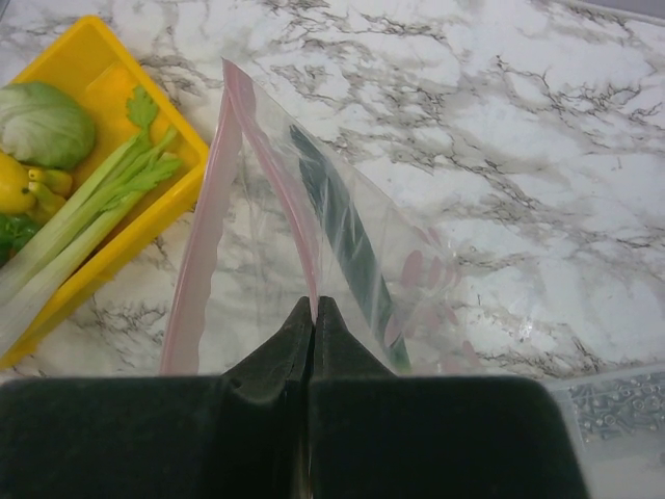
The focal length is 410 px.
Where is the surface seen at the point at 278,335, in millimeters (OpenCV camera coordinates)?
(-14, 21, 104)

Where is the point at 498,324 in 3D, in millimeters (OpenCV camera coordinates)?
(164, 74, 410)

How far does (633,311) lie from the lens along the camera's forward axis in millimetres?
393

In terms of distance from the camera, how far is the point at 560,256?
1.344 feet

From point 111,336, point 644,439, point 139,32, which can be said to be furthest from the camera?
point 139,32

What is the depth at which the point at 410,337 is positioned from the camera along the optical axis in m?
0.42

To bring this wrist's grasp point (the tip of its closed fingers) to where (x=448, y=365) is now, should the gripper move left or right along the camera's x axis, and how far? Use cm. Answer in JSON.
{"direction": "right", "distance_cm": 12.1}

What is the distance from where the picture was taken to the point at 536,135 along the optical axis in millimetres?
429

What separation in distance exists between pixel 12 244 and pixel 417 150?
44.9 centimetres

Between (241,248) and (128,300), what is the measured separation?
14.8 cm

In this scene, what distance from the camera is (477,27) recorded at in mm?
455

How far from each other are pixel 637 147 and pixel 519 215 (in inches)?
5.46

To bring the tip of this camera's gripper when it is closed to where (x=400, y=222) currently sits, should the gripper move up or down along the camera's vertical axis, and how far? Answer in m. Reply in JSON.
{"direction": "up", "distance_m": 0.050}

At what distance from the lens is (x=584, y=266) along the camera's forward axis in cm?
40.5

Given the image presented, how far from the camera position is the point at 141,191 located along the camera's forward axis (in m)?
0.44

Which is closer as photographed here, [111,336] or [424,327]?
[424,327]

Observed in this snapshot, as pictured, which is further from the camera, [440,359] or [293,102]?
[293,102]

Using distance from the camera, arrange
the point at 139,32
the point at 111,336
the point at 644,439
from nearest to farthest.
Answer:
the point at 644,439 → the point at 111,336 → the point at 139,32

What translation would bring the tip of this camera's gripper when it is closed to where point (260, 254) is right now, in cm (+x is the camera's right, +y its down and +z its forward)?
(-7.8, -1.7, 30.9)

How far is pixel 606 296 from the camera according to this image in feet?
1.31

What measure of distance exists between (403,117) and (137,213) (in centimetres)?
32.0

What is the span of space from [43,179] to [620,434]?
2.043ft

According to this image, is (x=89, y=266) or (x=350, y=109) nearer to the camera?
(x=89, y=266)

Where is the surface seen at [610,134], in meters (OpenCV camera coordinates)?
(0.286, -0.121, 0.418)

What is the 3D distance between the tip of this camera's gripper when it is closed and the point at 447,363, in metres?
0.30

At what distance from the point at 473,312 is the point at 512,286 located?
48 millimetres

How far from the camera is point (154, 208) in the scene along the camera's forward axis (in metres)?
0.41
